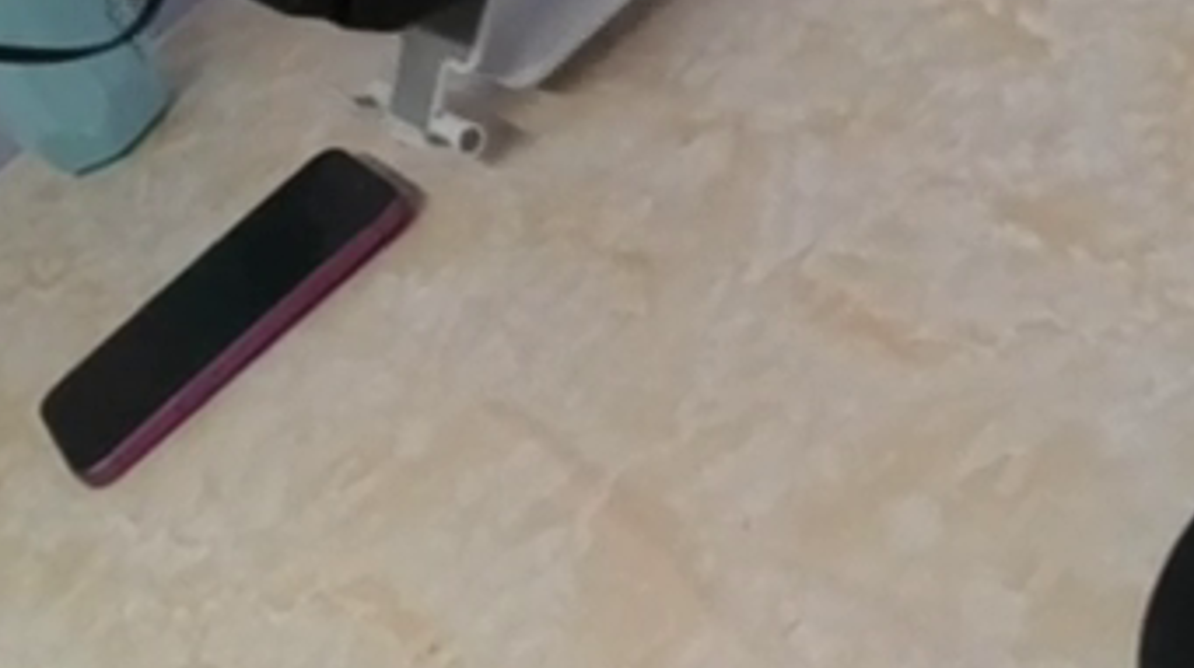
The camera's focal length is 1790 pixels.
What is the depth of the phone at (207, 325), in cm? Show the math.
Actual span ≈ 14.9 cm
Opposite edges: (61, 453), (383, 172)
Apparent span = sqrt((383 - 61)^2 + (453 - 172)^2) = 427 px
Depth = focal length * actual span / apparent span = 1790 * 14.9 / 427 = 62.5 cm
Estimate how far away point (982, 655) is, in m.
0.38
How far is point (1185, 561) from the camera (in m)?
0.35
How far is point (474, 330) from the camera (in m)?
0.55
